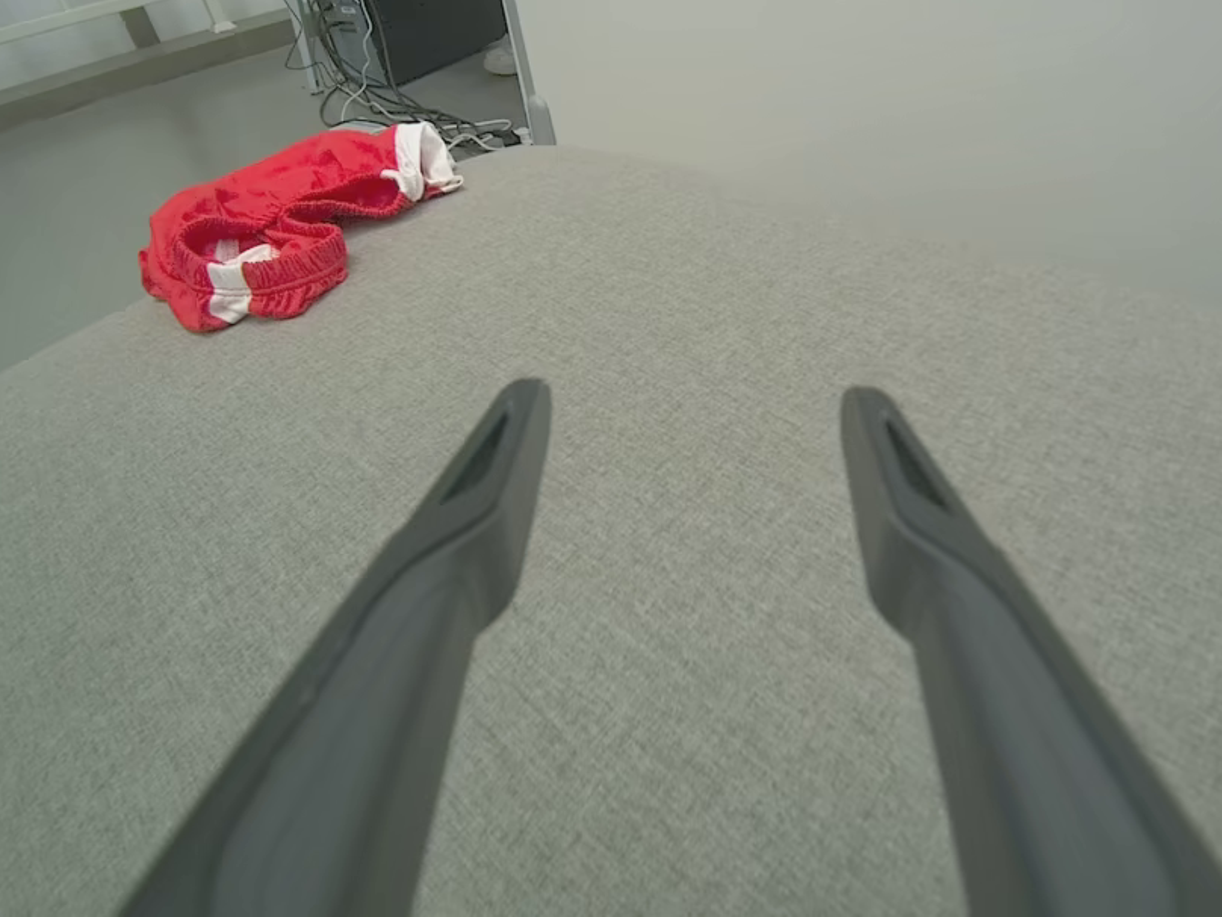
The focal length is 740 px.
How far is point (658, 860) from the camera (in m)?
0.163
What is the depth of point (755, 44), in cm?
75.0
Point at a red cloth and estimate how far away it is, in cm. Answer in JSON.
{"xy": [245, 256], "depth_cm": 39.7}
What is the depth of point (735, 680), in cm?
19.3
